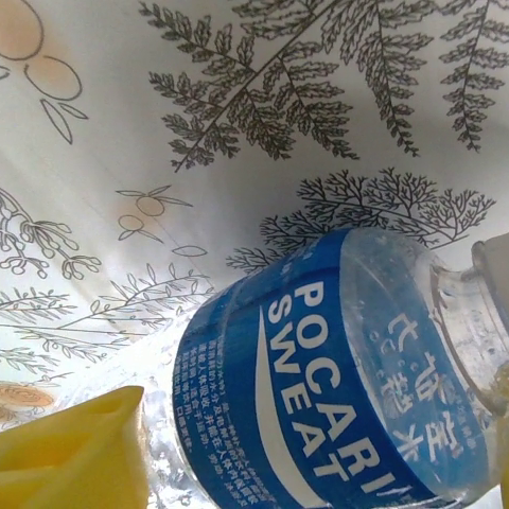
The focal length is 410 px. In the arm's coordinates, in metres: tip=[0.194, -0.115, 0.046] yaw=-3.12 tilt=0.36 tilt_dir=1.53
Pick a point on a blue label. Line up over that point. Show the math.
Blue label: at (332, 383)
Spot straight below the gripper: (323, 275)
Error right in the image ≈ 0.002 m
Error up in the image ≈ 0.025 m (measured in the arm's xy plane; from this camera angle, the point appears below the landing spot)
Image right, in the arm's axes = (cos(yaw), sin(yaw)) = (cos(-3.12), sin(-3.12)) = (-1.000, -0.022)
Image up, in the arm's axes = (-sin(yaw), cos(yaw)) = (0.022, -1.000)
Move = error right * image right + error up * image up = 0.002 * (-1.000, -0.022) + 0.025 * (0.022, -1.000) = (-0.001, -0.025) m
New position = tip + move = (0.194, -0.115) + (-0.001, -0.025) = (0.193, -0.140) m
Length of the move = sqrt((-0.001)^2 + (-0.025)^2) = 0.025 m
Already lined up (within 0.02 m)? 0.025 >= 0.02, so no
